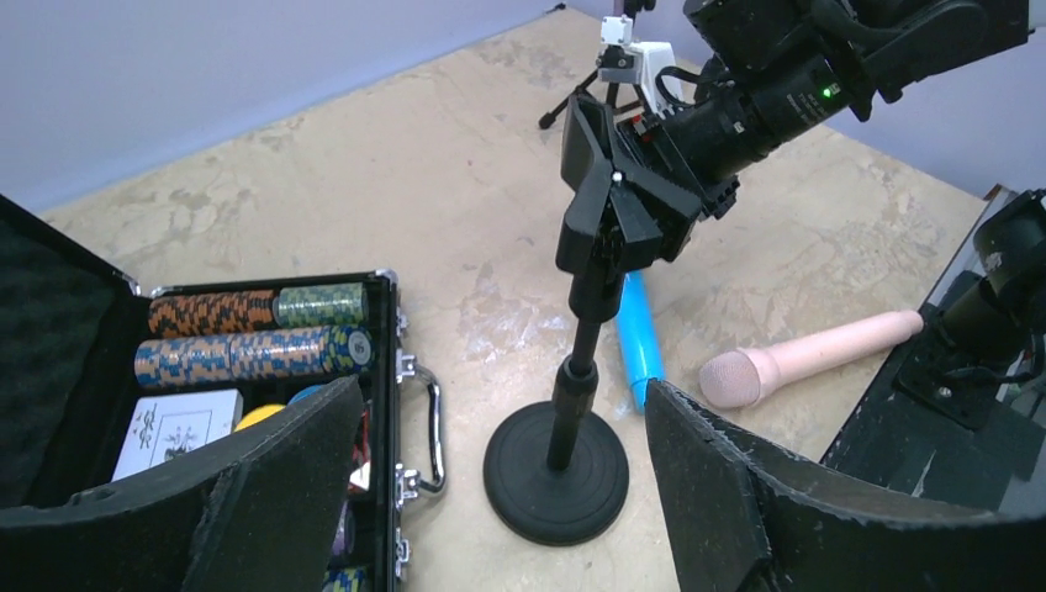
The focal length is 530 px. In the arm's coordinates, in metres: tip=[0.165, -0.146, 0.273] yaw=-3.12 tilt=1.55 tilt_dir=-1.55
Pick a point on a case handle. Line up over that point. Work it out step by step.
Case handle: at (437, 426)
Spot straight below the gripper: below the picture
Gap right in the picture ≈ -0.054 m
Gap up in the picture ≈ 0.116 m
Picture right, in the arm's axes = (cos(yaw), sin(yaw)) = (cos(-3.12), sin(-3.12)) = (-1.000, -0.022)
Picture up, in the arm's axes = (-sin(yaw), cos(yaw)) = (0.022, -1.000)
Move = gap right × picture right + gap up × picture up = -0.054 × (-1.000, -0.022) + 0.116 × (0.022, -1.000) = (0.057, -0.115) m
Target = tip + move = (0.165, -0.146) + (0.057, -0.115) = (0.222, -0.261) m
Distance to move = √(0.057² + (-0.115)²) = 0.128 m
Lined up before moving (within 0.02 m)? 0.128 ≥ 0.02, so no
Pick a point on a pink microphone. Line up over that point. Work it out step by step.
Pink microphone: at (814, 358)
Spot straight below the gripper: below the picture
Gap right in the picture ≈ 0.260 m
Gap up in the picture ≈ 0.173 m
Picture right, in the arm's axes = (cos(yaw), sin(yaw)) = (cos(-3.12), sin(-3.12)) = (-1.000, -0.022)
Picture up, in the arm's axes = (-sin(yaw), cos(yaw)) = (0.022, -1.000)
Move = gap right × picture right + gap up × picture up = 0.260 × (-1.000, -0.022) + 0.173 × (0.022, -1.000) = (-0.256, -0.179) m
Target = tip + move = (0.165, -0.146) + (-0.256, -0.179) = (-0.091, -0.325) m
Distance to move = √((-0.256)² + (-0.179)²) = 0.312 m
Lined up before moving (within 0.02 m)? 0.312 ≥ 0.02, so no
